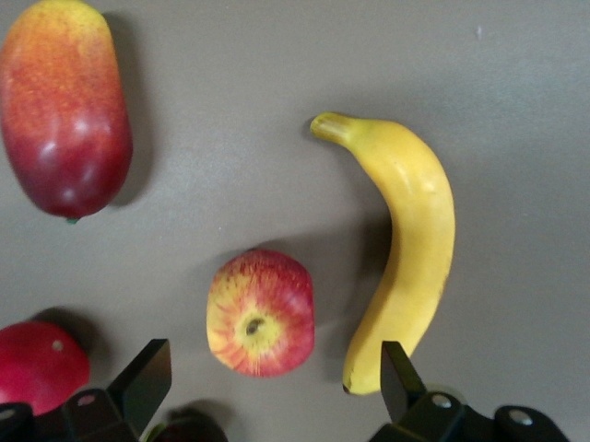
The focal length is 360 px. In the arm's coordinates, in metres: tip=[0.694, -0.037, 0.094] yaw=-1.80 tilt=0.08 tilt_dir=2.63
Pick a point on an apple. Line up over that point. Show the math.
Apple: pixel (261, 327)
Spot straight below the gripper: (280, 328)
Gap right in the image ≈ -0.012 m
Gap up in the image ≈ -0.003 m
Image right, in the arm's axes = (cos(yaw), sin(yaw)) = (cos(-1.80), sin(-1.80)) = (-0.227, -0.974)
Image up, in the arm's axes = (-sin(yaw), cos(yaw)) = (0.974, -0.227)
Move = gap right × image right + gap up × image up = -0.012 × (-0.227, -0.974) + (-0.003) × (0.974, -0.227) = (0.000, 0.012) m
Goal = tip + move = (0.694, -0.037) + (0.000, 0.012) = (0.694, -0.025) m
Length of the move = √(0.000² + 0.012²) = 0.012 m
Lined up to begin with (within 0.02 m)? 0.012 < 0.02, so yes
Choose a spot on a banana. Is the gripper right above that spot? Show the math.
Banana: pixel (402, 166)
Spot straight below the gripper: (280, 328)
Gap right in the image ≈ 0.071 m
Gap up in the image ≈ 0.086 m
Image right, in the arm's axes = (cos(yaw), sin(yaw)) = (cos(-1.80), sin(-1.80)) = (-0.227, -0.974)
Image up, in the arm's axes = (-sin(yaw), cos(yaw)) = (0.974, -0.227)
Move = gap right × image right + gap up × image up = 0.071 × (-0.227, -0.974) + 0.086 × (0.974, -0.227) = (0.068, -0.089) m
Goal = tip + move = (0.694, -0.037) + (0.068, -0.089) = (0.762, -0.126) m
Length of the move = √(0.068² + (-0.089)²) = 0.112 m
Lined up (within 0.02 m)? 0.112 ≥ 0.02, so no
